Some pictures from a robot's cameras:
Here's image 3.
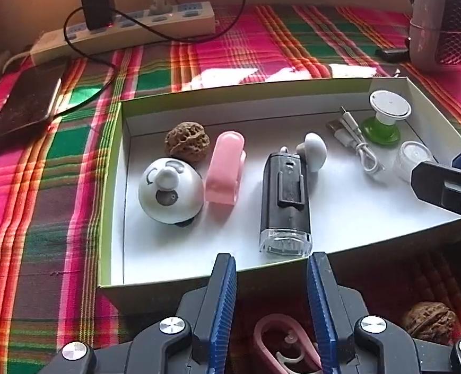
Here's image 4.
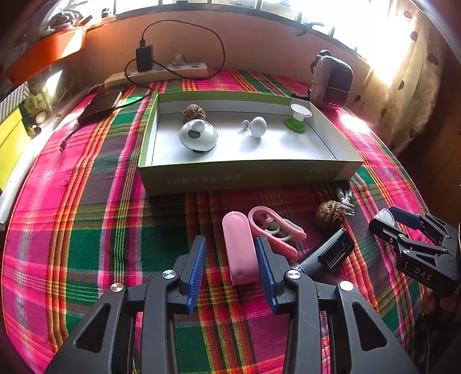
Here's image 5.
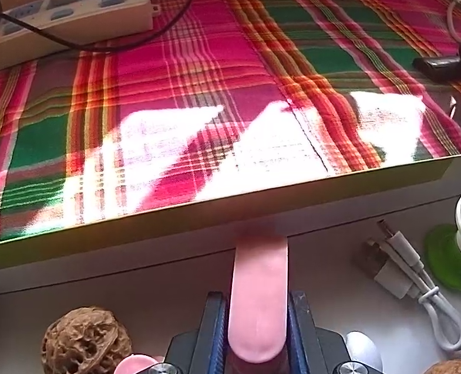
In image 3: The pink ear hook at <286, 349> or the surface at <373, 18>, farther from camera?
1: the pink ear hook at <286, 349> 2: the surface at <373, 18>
2
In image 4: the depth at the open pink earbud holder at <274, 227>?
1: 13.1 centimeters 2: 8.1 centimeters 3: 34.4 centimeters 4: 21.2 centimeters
1
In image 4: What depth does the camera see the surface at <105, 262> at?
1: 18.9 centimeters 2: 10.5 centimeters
2
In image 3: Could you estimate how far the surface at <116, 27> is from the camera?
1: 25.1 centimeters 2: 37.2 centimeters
2
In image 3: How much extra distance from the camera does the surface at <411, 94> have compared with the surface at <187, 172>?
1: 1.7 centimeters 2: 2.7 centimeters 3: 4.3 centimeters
3
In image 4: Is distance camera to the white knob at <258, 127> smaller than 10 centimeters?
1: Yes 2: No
2
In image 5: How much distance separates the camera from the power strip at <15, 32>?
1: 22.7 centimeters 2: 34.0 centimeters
1
